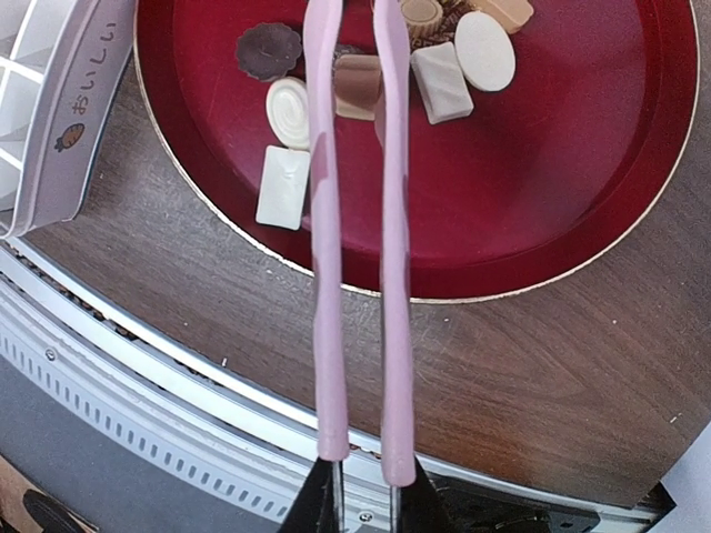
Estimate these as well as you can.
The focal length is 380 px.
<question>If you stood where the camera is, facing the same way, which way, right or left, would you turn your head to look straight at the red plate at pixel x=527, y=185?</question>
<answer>Right</answer>
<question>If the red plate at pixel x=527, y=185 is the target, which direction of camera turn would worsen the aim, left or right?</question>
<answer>Left</answer>
